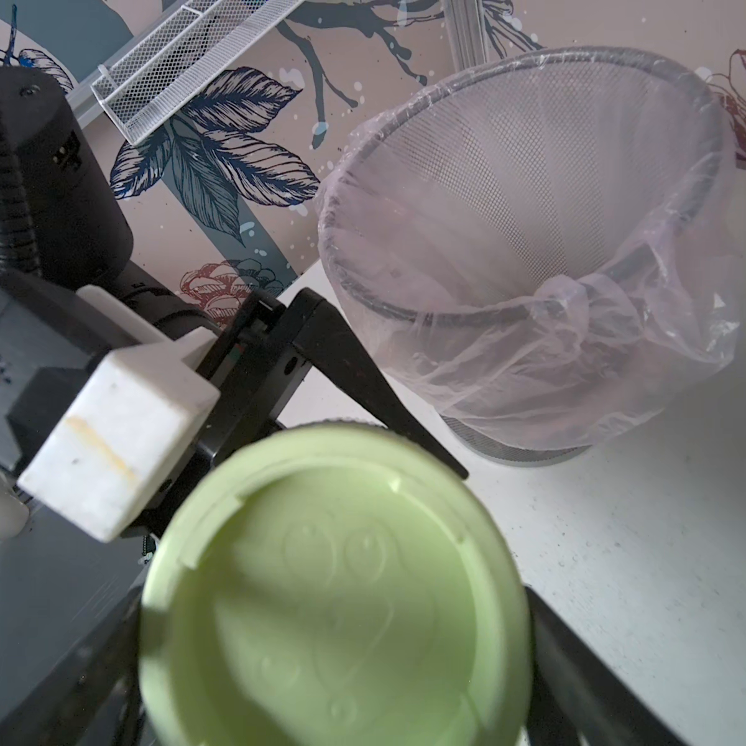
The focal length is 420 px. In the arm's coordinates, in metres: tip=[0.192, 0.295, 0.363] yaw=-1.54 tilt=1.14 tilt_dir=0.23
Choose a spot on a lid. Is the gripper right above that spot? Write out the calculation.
Lid: pixel (336, 607)
Spot straight below the gripper: (330, 607)
Offset right in the picture ≈ 0.001 m
Offset up in the picture ≈ 0.000 m
Picture right, in the arm's axes = (cos(yaw), sin(yaw)) = (cos(-1.54), sin(-1.54)) = (0.031, -1.000)
Picture up, in the arm's axes = (-sin(yaw), cos(yaw)) = (1.000, 0.031)
Move = offset right × picture right + offset up × picture up = 0.001 × (0.031, -1.000) + 0.000 × (1.000, 0.031) = (0.000, -0.001) m
Target = tip + move = (0.192, 0.295) + (0.000, -0.001) = (0.192, 0.294) m
Distance to move = √(0.000² + (-0.001)²) = 0.001 m
Lined up (within 0.02 m)? 0.001 < 0.02, so yes
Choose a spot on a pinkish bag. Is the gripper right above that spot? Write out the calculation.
Pinkish bag: pixel (531, 247)
Spot straight below the gripper: (330, 607)
Offset right in the picture ≈ 0.119 m
Offset up in the picture ≈ 0.335 m
Picture right, in the arm's axes = (cos(yaw), sin(yaw)) = (cos(-1.54), sin(-1.54)) = (0.031, -1.000)
Picture up, in the arm's axes = (-sin(yaw), cos(yaw)) = (1.000, 0.031)
Move = offset right × picture right + offset up × picture up = 0.119 × (0.031, -1.000) + 0.335 × (1.000, 0.031) = (0.339, -0.109) m
Target = tip + move = (0.192, 0.295) + (0.339, -0.109) = (0.531, 0.186) m
Distance to move = √(0.339² + (-0.109)²) = 0.356 m
Lined up (within 0.02 m)? 0.356 ≥ 0.02, so no
